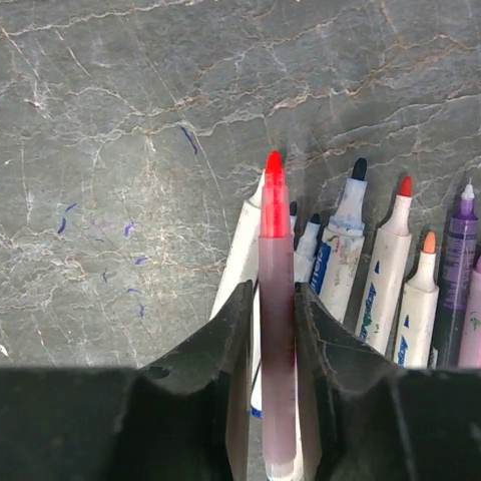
- range to the pink translucent pen at (274, 239) from gripper tips (cm): 3.1
